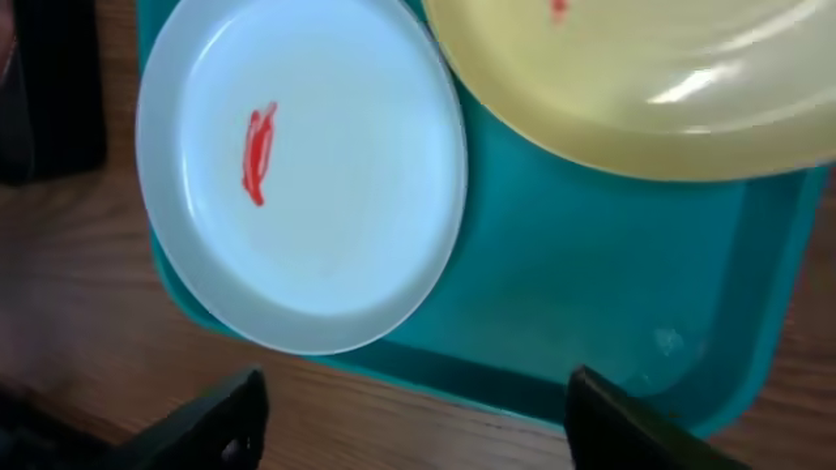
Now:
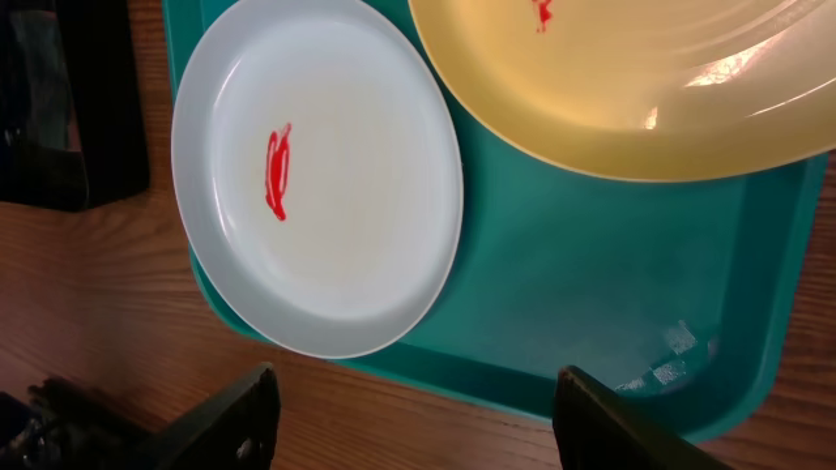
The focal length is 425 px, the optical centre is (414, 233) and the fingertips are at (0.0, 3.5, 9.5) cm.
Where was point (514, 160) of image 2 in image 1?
[517, 150]
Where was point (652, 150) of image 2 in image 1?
[656, 147]
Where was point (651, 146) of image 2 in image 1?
[655, 143]
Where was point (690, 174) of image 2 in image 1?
[695, 172]
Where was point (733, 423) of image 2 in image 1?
[721, 424]
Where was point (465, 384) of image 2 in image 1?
[450, 383]
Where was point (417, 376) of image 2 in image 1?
[399, 374]
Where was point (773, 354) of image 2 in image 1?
[765, 356]
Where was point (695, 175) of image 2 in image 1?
[700, 173]
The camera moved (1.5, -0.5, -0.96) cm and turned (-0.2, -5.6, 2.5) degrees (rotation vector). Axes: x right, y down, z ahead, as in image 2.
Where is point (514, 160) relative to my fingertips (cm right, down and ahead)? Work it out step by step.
Match in image 1: (517, 150)
Lens distortion: small
With the camera's turn undone = (517, 150) rotated by (0.2, 5.6, -2.5) degrees = (558, 141)
Parallax in x = 558 − 514 = 44 px
Pixels from centre = 558 − 414 = 144 px
Depth = (focal length × move right − pixels from centre × move ahead) ÷ parallax = (425 × 1.5 − 144 × (-0.96)) ÷ 44 = (637.5 − (-138.24)) ÷ 44 = 775.74 ÷ 44 = 17.6 cm
Right of the camera = (x − centre x) × depth ÷ focal length = (514 − 414) × 17.6 ÷ 425 = 4.1 cm
Down from the camera = (y − centre y) × depth ÷ focal length = (160 − 233) × 17.6 ÷ 425 = -3.0 cm
Offset = (right, down, depth) − fingertips = (4.1, -3.0, 17.6) − (0.0, 3.5, 9.5) = (4.1, -6.5, 8.1) cm
If I closed now, would that point be between the fingertips? no
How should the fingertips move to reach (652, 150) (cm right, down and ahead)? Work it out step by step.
Match in image 1: (656, 147)
Lens distortion: small
With the camera's turn undone = (656, 147) rotated by (0.2, 5.6, -2.5) degrees = (710, 128)
Parallax in x = 710 − 652 = 58 px
Pixels from centre = 710 − 414 = 296 px
Depth = (focal length × move right − pixels from centre × move ahead) ÷ parallax = (425 × 1.5 − 296 × (-0.96)) ÷ 58 = (637.5 − (-284.16)) ÷ 58 = 921.66 ÷ 58 = 15.9 cm
Right of the camera = (x − centre x) × depth ÷ focal length = (652 − 414) × 15.9 ÷ 425 = 8.9 cm
Down from the camera = (y − centre y) × depth ÷ focal length = (150 − 233) × 15.9 ÷ 425 = -3.1 cm
Offset = (right, down, depth) − fingertips = (8.9, -3.1, 15.9) − (0.0, 3.5, 9.5) = (8.9, -6.6, 6.4) cm
If I closed now, would that point be between the fingertips? no
